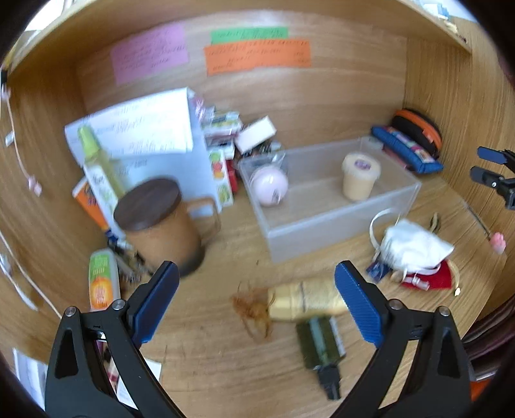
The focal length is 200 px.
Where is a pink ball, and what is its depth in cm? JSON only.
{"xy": [269, 186], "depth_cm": 30.2}
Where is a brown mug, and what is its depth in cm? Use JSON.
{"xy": [161, 222], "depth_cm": 18.1}
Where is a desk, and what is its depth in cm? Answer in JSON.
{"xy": [209, 354], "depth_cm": 17.2}
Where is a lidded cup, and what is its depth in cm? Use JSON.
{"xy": [359, 175], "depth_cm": 27.7}
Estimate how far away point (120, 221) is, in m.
0.17
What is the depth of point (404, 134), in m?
0.38
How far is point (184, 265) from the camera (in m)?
0.23
